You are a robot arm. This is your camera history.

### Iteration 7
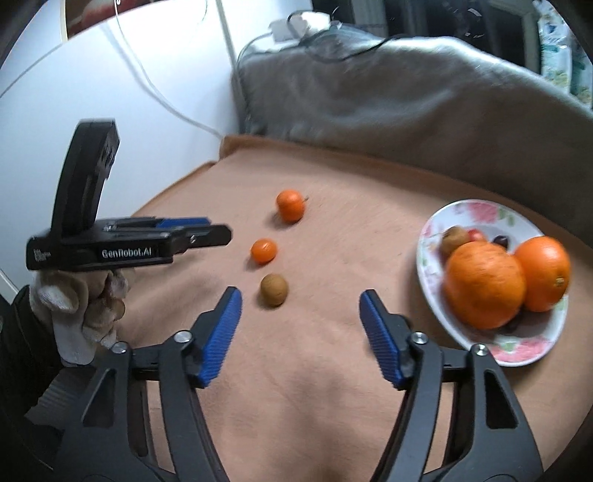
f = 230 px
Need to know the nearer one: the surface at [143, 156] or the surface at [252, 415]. Pretty sure it's the surface at [252, 415].
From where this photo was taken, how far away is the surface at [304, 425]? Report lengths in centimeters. The camera is 11.4 centimetres from the surface at [304, 425].
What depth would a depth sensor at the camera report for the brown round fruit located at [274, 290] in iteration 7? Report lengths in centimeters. The depth is 18.6 centimetres.

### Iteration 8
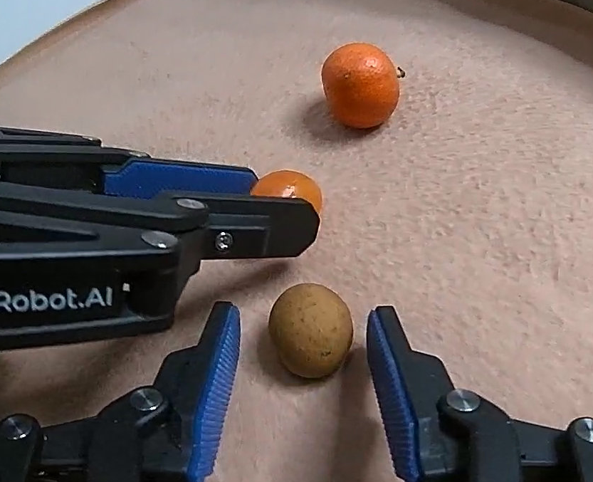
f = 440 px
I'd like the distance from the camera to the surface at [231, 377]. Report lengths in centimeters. It's about 11.0 centimetres away.
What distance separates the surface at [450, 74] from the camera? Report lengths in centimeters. I'd estimate 19.6 centimetres.
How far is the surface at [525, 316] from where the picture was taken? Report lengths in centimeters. The depth is 12.7 centimetres.

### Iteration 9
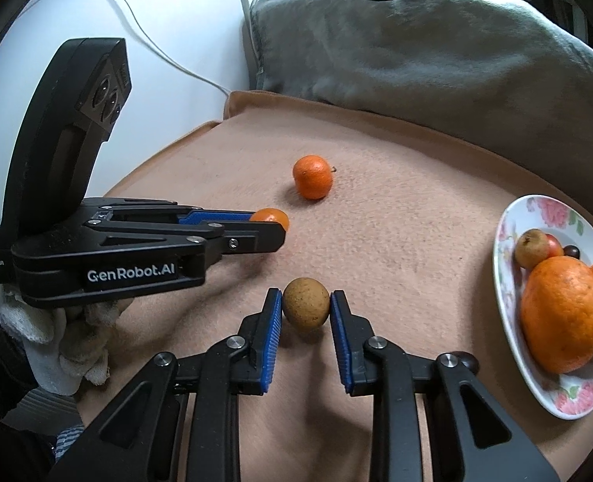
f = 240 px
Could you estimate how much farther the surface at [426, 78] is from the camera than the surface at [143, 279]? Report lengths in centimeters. Estimated 9.9 centimetres.
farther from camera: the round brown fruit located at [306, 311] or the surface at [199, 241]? The round brown fruit located at [306, 311].
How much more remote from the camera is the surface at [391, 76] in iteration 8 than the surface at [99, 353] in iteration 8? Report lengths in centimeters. My estimate is 2.9 centimetres.
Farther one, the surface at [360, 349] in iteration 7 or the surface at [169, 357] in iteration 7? Probably the surface at [360, 349] in iteration 7.
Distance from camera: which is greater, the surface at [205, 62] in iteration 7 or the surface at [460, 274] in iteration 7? That would be the surface at [205, 62] in iteration 7.
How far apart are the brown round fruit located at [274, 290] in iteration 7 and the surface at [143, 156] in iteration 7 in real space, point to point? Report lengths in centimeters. Estimated: 34.0 centimetres.
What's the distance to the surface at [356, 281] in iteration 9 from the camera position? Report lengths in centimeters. It's 14.8 centimetres away.
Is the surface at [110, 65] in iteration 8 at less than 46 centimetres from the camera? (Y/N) Y
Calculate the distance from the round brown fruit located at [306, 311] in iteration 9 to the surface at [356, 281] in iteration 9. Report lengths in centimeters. My estimate is 5.1 centimetres.
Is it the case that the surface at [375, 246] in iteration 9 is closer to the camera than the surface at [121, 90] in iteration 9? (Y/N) N
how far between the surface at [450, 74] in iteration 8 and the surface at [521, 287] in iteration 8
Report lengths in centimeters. Roughly 11.6 centimetres in a straight line.
